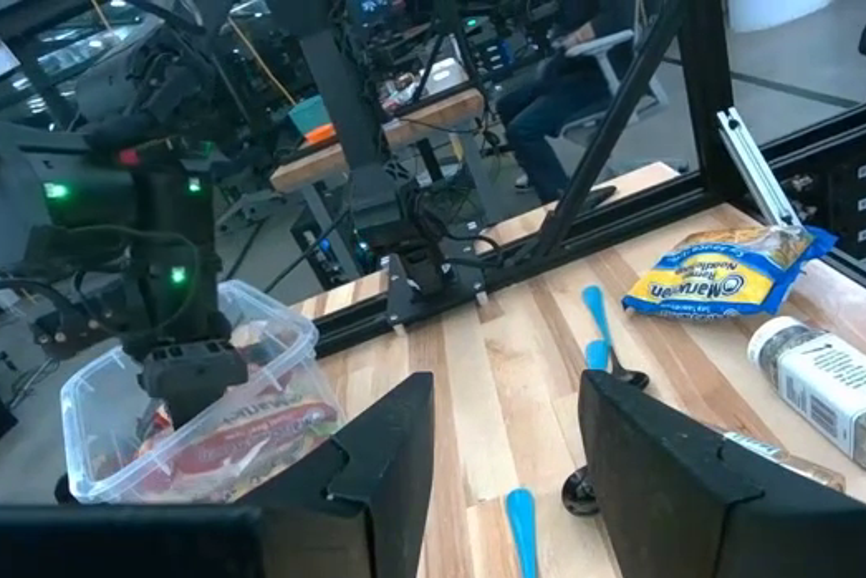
[request] distance gripper fingertips→the ramen packet near (724, 275) (centimeters)? Round it. Write numbers in words.
[reply] Forty centimetres.
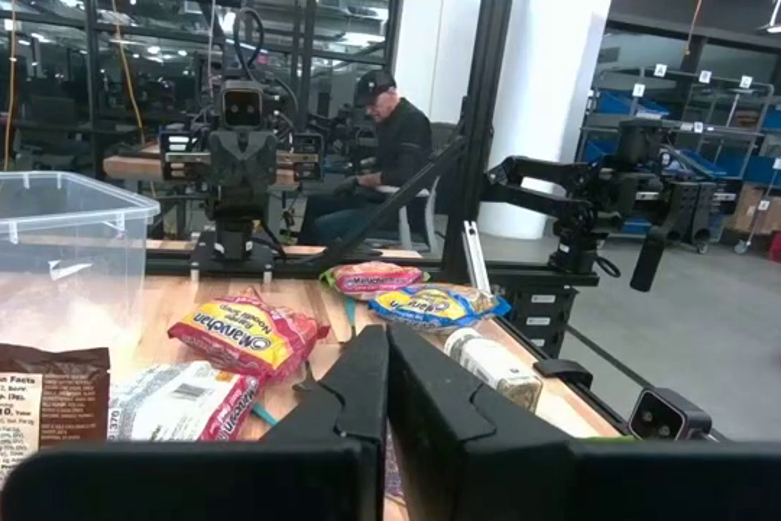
[request] distance gripper fingertips→the ramen packet near (255, 337) (centimeters)? Round it. Write numbers in words.
[reply] Thirty-six centimetres.
